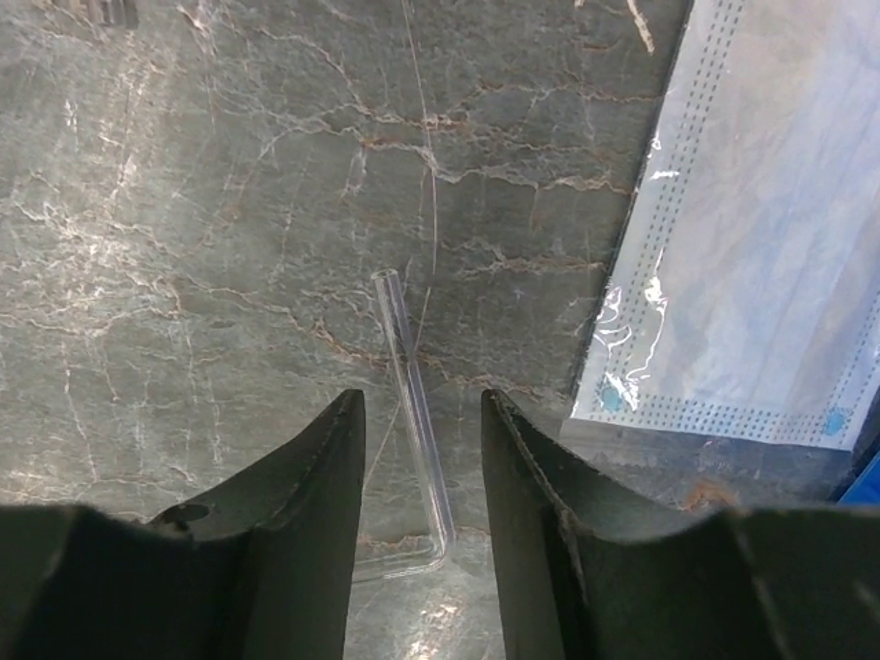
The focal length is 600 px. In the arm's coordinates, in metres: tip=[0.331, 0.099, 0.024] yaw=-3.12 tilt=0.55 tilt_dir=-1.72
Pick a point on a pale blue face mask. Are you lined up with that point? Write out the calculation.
Pale blue face mask: at (833, 136)
Where the gripper would land: (417, 373)
Offset right in the image ~ 0.104 m
Offset up in the image ~ 0.062 m
Image right, in the arm's axes = (cos(yaw), sin(yaw)) = (cos(-3.12), sin(-3.12)) = (-1.000, -0.022)
Image up, in the arm's axes = (-sin(yaw), cos(yaw)) = (0.022, -1.000)
Move = offset right * image right + offset up * image up = 0.104 * (-1.000, -0.022) + 0.062 * (0.022, -1.000) = (-0.103, -0.064) m
Goal = tip + move = (0.331, 0.099) + (-0.103, -0.064) = (0.228, 0.035) m
Distance to move = sqrt((-0.103)**2 + (-0.064)**2) = 0.121 m
Lined up (within 0.02 m)? 0.121 >= 0.02, so no
